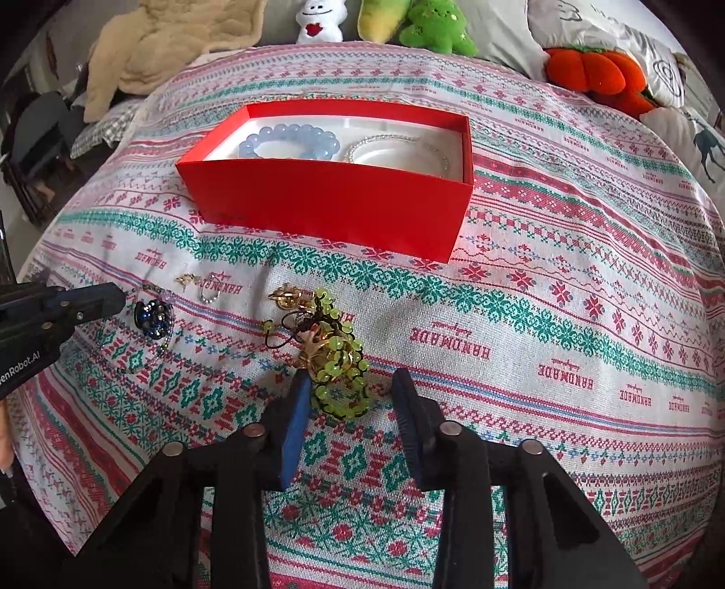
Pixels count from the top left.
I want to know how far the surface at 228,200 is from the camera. 16.2 cm
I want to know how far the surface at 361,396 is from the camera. 12.2 cm
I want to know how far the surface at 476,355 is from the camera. 12.5 cm
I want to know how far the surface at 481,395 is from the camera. 11.8 cm
